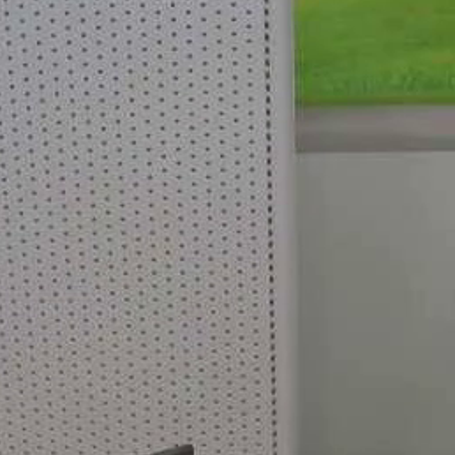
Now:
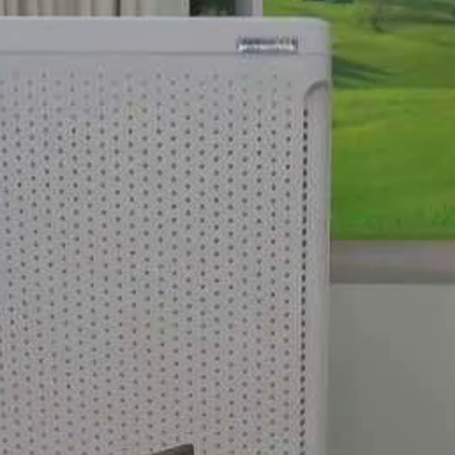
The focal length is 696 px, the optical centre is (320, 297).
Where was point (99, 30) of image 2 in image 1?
out of view
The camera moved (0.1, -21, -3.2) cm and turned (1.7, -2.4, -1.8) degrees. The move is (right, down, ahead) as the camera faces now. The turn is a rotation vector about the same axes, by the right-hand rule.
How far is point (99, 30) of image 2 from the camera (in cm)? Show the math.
Same point in image 1: out of view, so can't triangulate
Depth ≈ 81.8 cm
